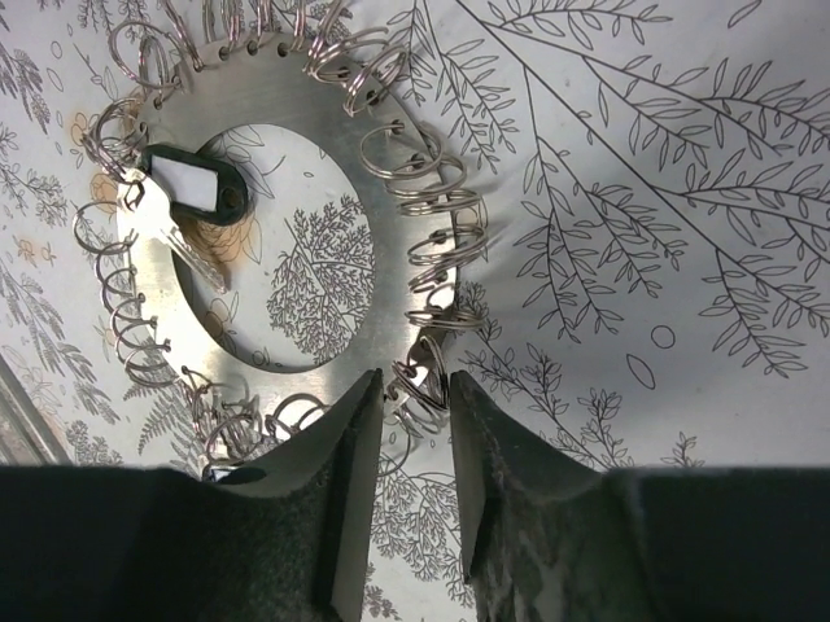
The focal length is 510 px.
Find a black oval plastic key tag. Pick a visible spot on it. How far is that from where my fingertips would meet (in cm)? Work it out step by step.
Where the fingertips would meet: at (417, 380), depth ≈ 14.9 cm
Black oval plastic key tag: at (205, 188), depth ≈ 17.5 cm
Ahead = object depth − fingertip depth = 17.5 − 14.9 = 2.6 cm
Right of the fingertips ≈ -7.3 cm
Down from the fingertips ≈ -6.3 cm
Distance = √(ahead² + right² + down²) = √(2.6² + (-7.3)² + (-6.3)²) = 10.0 cm
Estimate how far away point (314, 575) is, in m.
0.052
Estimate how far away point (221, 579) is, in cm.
3.0
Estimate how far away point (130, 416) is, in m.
0.240
